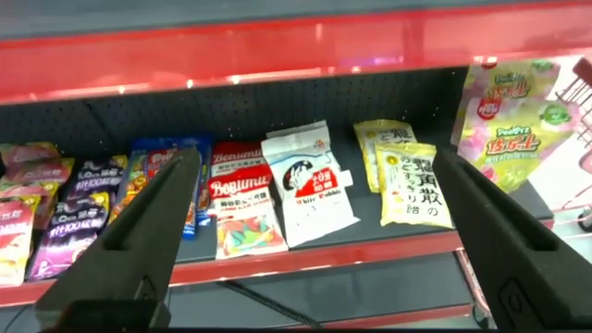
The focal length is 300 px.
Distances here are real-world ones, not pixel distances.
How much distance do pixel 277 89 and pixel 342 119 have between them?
172 millimetres

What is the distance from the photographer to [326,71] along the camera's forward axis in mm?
225

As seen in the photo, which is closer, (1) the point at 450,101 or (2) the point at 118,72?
(2) the point at 118,72

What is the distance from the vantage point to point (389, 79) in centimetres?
62.6

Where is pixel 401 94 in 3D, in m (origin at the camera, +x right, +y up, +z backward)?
(0.237, 0.171, -0.660)

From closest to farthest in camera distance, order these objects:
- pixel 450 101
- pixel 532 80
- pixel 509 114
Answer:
pixel 509 114 → pixel 532 80 → pixel 450 101

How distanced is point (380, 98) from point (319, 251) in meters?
0.356

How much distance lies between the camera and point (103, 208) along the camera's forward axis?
0.583 m

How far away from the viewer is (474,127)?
1.644ft

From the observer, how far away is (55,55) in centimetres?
20.8

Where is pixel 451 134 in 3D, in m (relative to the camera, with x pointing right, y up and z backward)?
(0.362, 0.088, -0.687)

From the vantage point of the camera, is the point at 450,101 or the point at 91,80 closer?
the point at 91,80

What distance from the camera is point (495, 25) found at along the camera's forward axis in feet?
0.723

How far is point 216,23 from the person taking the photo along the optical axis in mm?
210

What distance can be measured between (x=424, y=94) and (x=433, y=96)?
0.024 m

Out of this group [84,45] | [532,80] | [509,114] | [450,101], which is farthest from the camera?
[450,101]

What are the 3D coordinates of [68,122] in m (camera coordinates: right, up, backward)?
(-0.465, 0.105, -0.624)

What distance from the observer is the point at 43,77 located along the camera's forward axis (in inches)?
8.39

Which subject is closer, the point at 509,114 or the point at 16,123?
the point at 509,114

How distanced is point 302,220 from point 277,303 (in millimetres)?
419

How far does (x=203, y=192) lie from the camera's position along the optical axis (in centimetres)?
58.9

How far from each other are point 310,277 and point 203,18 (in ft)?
2.678

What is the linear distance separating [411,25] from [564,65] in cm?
55.7
